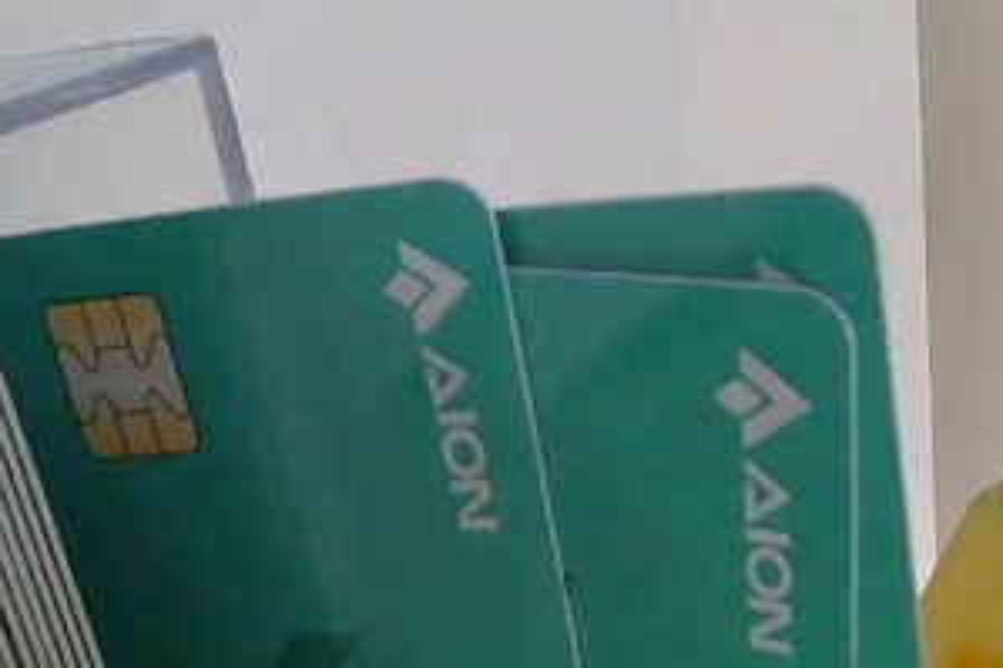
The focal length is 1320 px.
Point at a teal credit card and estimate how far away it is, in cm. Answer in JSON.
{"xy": [696, 407], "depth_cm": 7.3}
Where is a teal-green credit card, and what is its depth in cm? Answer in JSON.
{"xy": [273, 397], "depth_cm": 8.0}
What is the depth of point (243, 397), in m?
0.08
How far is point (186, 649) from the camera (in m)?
0.09
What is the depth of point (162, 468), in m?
0.09
